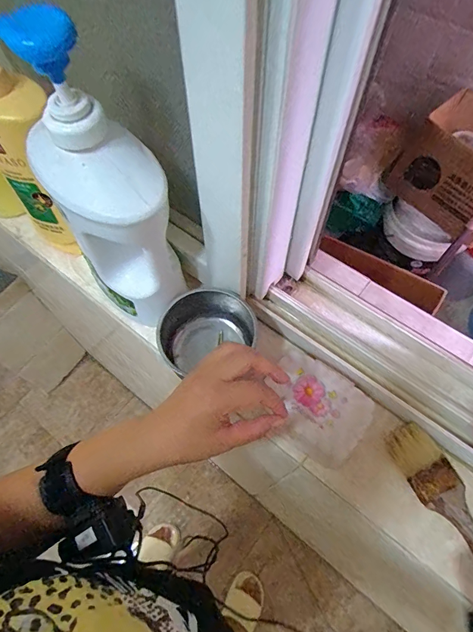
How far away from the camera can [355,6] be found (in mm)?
223

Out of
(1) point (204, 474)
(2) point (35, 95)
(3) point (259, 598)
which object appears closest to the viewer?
(2) point (35, 95)

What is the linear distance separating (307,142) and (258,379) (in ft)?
0.63

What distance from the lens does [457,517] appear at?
13.92 inches

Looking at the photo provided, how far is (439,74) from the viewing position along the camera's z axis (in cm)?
107.8

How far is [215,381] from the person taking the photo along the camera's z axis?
0.959 ft

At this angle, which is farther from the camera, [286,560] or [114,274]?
[286,560]

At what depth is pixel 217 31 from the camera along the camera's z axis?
0.25 meters

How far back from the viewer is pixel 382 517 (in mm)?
361

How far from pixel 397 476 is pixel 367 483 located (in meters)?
0.03

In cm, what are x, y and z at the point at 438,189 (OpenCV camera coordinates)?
(62.1, -38.9, 119.0)

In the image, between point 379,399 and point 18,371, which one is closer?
point 379,399

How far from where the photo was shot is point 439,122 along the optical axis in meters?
1.15

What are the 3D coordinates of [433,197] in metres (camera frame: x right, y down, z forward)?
(0.610, -0.364, 1.193)

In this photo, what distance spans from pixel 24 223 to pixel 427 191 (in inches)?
44.78

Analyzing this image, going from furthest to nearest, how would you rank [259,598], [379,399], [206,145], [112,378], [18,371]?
[112,378], [18,371], [259,598], [379,399], [206,145]

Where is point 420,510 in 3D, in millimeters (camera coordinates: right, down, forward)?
(180, 191, 367)

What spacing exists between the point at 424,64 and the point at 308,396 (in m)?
1.12

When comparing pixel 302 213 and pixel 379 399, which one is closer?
pixel 302 213

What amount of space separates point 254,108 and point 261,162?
45 millimetres

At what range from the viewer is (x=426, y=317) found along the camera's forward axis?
47.0 cm

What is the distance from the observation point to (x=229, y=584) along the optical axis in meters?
1.05

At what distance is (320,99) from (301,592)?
1.21 meters
